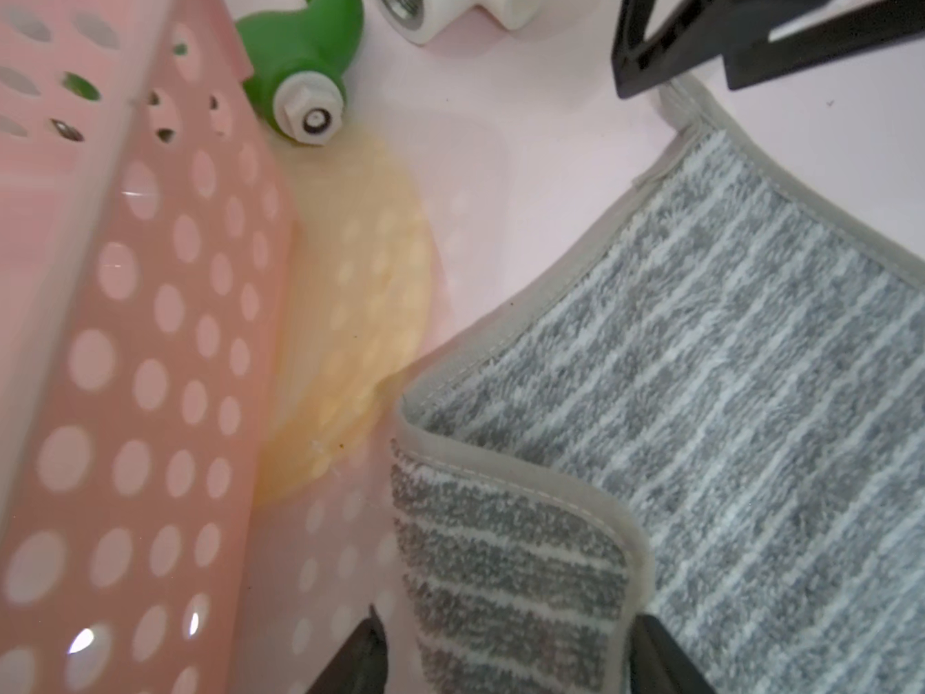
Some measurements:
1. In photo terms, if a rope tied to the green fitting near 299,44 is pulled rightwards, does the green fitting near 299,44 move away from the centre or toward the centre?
toward the centre
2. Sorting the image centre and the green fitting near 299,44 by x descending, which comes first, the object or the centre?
the centre
